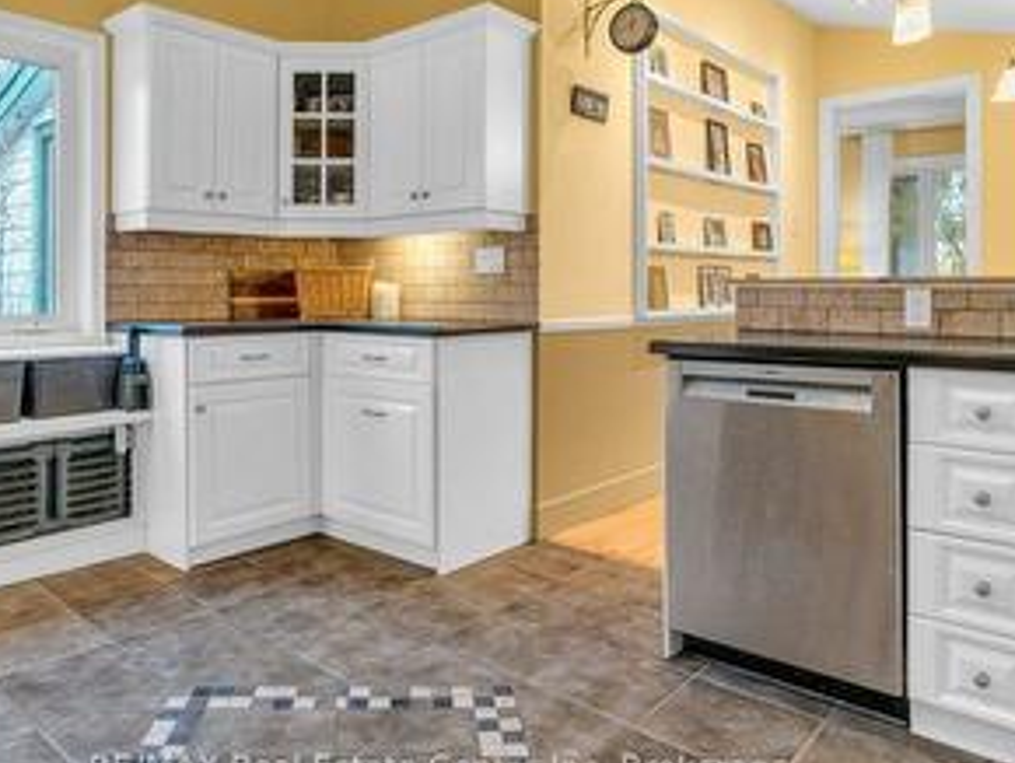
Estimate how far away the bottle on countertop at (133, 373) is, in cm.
331.2
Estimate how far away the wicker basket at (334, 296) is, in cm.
398.2
